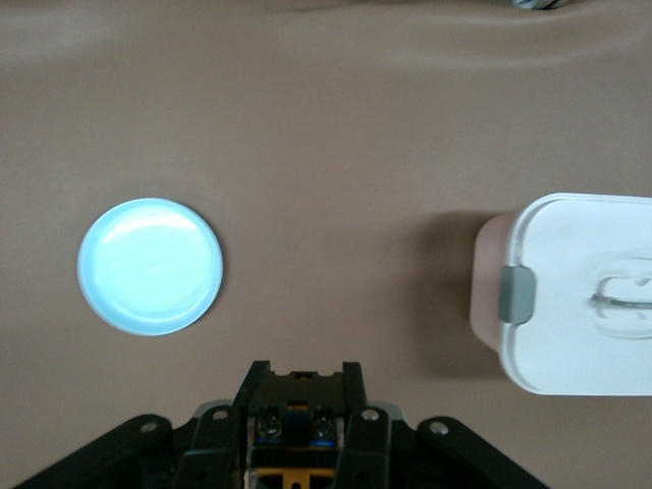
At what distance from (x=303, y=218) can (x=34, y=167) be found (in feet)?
1.198

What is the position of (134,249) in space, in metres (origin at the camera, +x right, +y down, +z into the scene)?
(-0.265, 0.000, 0.536)

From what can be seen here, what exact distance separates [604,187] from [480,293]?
0.921 feet

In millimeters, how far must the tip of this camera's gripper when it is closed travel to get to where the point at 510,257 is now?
360

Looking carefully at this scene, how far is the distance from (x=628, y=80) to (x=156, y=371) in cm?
83.0

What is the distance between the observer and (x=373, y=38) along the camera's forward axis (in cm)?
56.1

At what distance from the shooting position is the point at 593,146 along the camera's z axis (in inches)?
23.91

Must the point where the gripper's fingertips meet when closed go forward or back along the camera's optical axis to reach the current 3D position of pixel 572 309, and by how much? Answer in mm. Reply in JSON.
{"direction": "forward", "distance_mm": 289}

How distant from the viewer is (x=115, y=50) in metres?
0.525

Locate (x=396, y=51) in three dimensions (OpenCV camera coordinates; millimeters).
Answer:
(97, -285, 566)

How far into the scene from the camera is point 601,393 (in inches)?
18.52

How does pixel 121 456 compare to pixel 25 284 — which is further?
pixel 25 284

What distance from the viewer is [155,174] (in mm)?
540

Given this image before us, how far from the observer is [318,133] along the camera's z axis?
0.561m

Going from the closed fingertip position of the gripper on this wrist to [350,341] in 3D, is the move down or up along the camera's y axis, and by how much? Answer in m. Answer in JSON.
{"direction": "down", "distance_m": 0.075}

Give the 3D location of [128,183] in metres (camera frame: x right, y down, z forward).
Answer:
(-0.274, -0.089, 0.537)

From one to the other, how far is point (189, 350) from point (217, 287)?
102 millimetres

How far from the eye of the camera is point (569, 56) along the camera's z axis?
1.937 feet

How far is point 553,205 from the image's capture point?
442 millimetres

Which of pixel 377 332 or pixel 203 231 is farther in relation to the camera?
pixel 377 332

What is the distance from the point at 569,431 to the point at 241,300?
564 mm

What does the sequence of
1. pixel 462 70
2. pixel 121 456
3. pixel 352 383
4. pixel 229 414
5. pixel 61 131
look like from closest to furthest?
1. pixel 121 456
2. pixel 229 414
3. pixel 352 383
4. pixel 61 131
5. pixel 462 70

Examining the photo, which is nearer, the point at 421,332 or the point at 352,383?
the point at 352,383

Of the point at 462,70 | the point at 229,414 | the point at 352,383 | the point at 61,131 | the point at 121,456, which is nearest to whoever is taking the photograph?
the point at 121,456

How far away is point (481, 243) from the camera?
21.98 inches

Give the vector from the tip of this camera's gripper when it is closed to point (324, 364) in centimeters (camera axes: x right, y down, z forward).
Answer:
(0.3, 10.7, 41.7)
